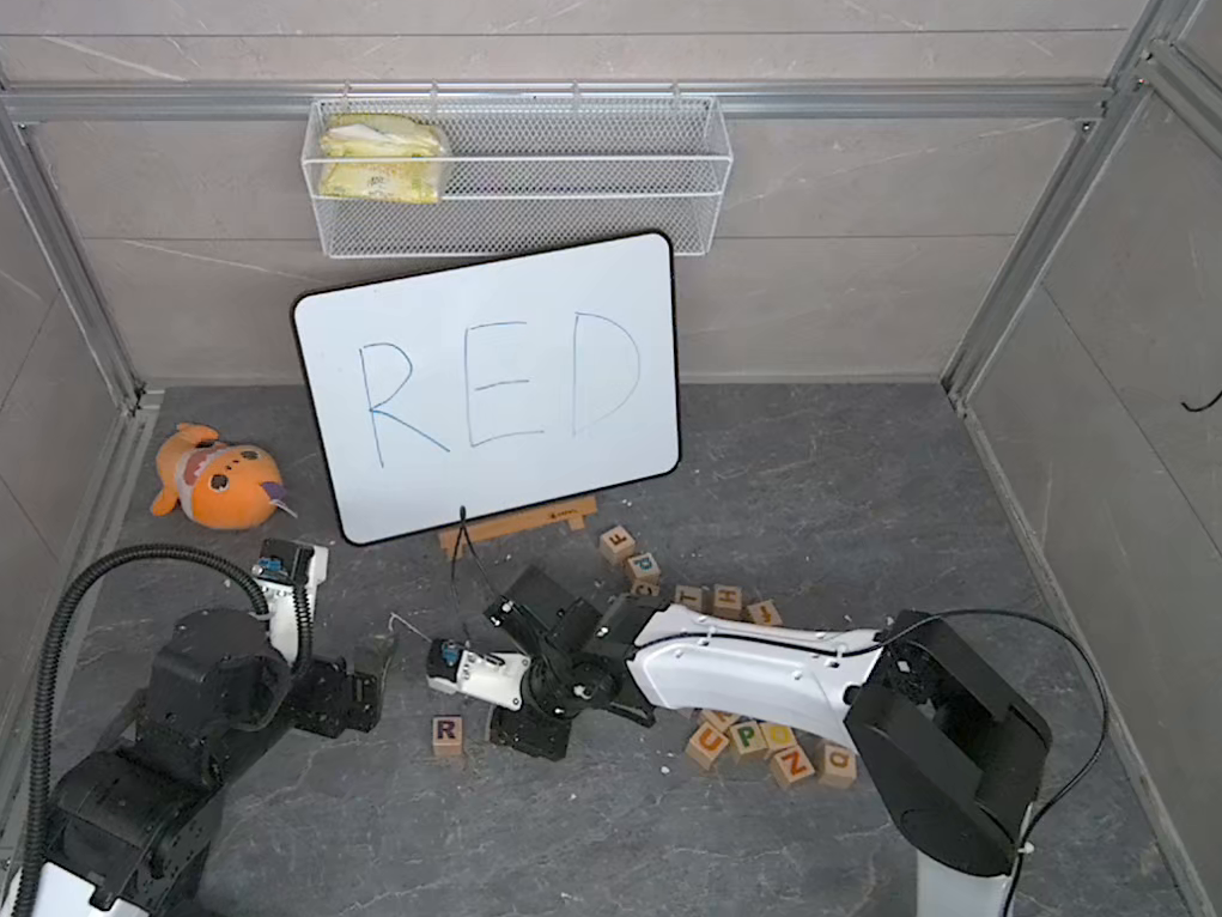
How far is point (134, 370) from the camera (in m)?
1.251
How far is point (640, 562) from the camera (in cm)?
101.1
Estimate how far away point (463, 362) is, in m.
0.949
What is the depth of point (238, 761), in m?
0.570
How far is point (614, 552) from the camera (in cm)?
103.1
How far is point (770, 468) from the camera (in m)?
1.146
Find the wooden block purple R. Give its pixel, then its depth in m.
(450, 734), 0.882 m
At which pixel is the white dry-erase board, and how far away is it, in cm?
(458, 394), 95.3 cm
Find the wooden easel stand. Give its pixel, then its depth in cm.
(575, 515), 103.8 cm
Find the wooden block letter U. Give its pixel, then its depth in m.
(707, 744), 0.875 m
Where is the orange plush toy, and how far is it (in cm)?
(226, 486), 101.5 cm
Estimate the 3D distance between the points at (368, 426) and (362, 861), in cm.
43.3
